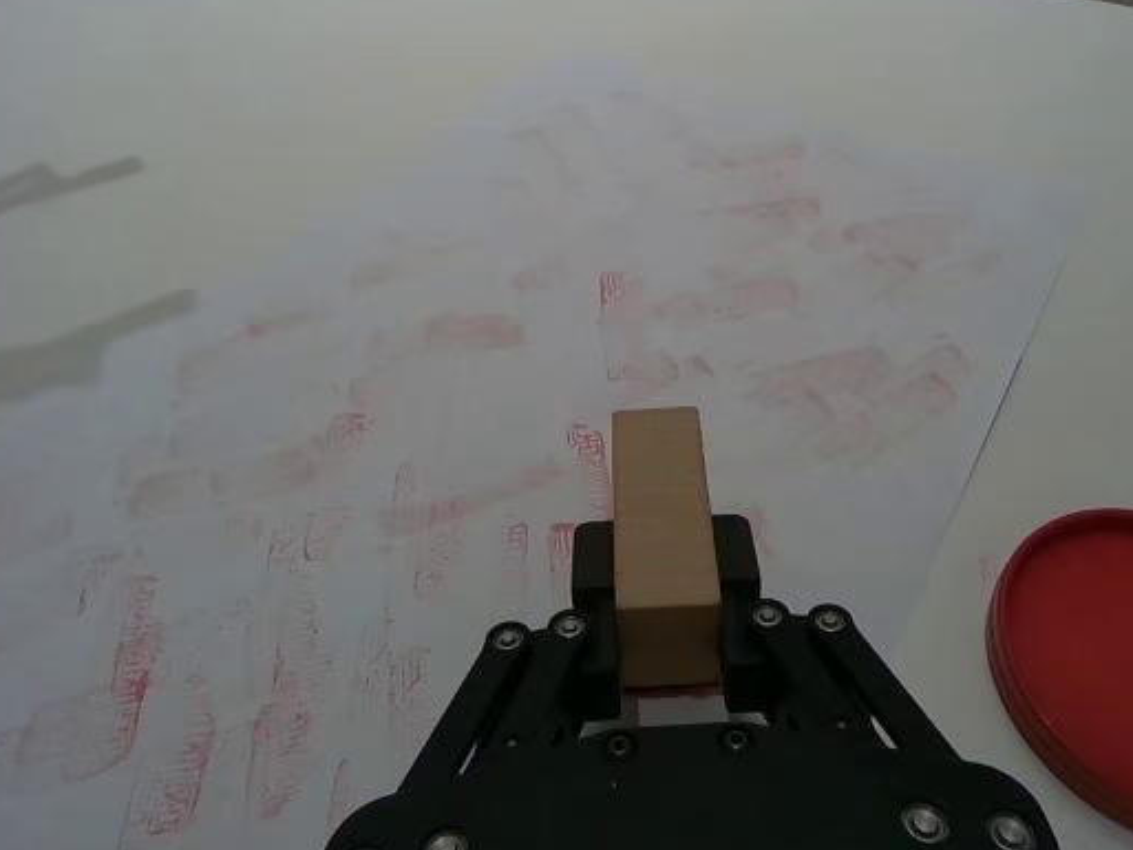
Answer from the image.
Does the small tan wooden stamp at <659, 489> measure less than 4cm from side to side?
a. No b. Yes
b
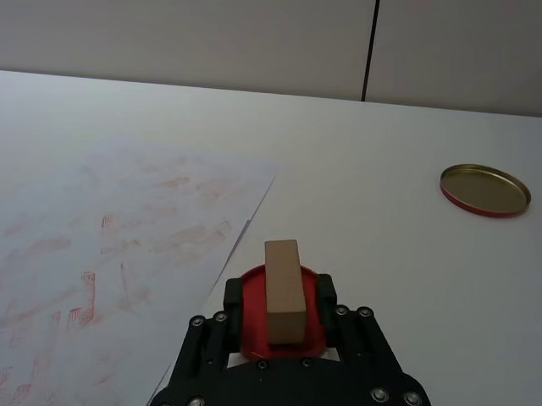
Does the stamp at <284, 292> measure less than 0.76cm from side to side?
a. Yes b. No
b
